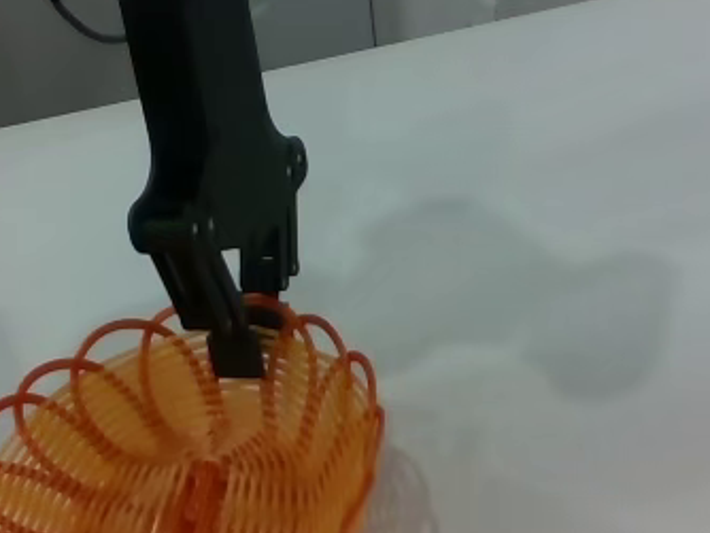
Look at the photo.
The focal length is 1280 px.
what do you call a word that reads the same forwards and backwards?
it's called a palindrome, like "level".
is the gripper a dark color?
yes, it's black
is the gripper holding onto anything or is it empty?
it's holding the looped rim of the basket.
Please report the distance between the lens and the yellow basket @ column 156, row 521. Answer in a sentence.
The camera is 43.7 cm from the yellow basket @ column 156, row 521.
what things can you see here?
a black gripper, an orange woven basket, a white surface, a bit of dark cable
